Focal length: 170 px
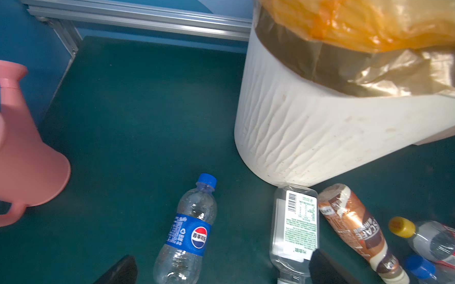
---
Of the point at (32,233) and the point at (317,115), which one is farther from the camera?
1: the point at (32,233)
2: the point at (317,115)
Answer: 1
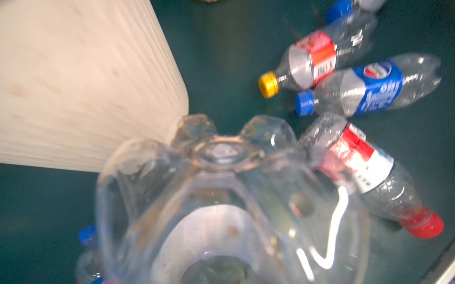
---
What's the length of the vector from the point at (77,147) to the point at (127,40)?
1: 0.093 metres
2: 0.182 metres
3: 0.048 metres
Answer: 1
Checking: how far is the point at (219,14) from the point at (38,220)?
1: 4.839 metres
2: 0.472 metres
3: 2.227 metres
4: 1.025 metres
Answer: 2
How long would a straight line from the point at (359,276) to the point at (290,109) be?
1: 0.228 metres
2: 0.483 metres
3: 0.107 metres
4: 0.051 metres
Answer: 1
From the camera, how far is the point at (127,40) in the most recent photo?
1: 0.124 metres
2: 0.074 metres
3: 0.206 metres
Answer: 1
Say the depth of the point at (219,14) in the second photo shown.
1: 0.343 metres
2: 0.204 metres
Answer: 1
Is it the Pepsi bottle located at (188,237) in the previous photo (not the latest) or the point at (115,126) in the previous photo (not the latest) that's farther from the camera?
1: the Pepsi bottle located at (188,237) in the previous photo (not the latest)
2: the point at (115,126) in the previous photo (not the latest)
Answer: 2
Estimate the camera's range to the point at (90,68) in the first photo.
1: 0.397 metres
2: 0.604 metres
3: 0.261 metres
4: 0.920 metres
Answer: 1
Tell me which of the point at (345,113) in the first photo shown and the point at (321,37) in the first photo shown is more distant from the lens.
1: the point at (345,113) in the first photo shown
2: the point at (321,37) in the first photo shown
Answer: 1
